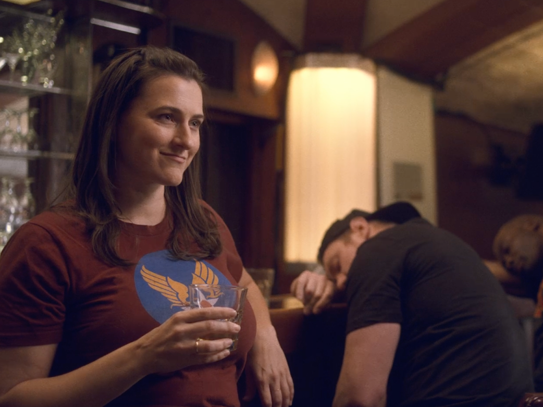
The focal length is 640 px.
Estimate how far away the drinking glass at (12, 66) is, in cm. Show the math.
Edges: (5, 53), (12, 78)
True size ≈ 12.1 cm
Size in pixels = √((12 − 5)² + (78 − 53)²) = 26 px
Depth = focal length × true size ÷ size in pixels = 640 × 12.1 ÷ 26 = 297.8 cm
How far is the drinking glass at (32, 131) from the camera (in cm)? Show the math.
Edges: (31, 107), (31, 149)
True size ≈ 19.9 cm
Size in pixels = 149 − 107 = 42 px
Depth = focal length × true size ÷ size in pixels = 640 × 19.9 ÷ 42 = 303.2 cm
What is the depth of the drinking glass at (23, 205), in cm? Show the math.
Edges: (27, 177), (17, 227)
True size ≈ 24.5 cm
Size in pixels = √((27 − 17)² + (227 − 177)²) = 51 px
Depth = focal length × true size ÷ size in pixels = 640 × 24.5 ÷ 51 = 307.5 cm
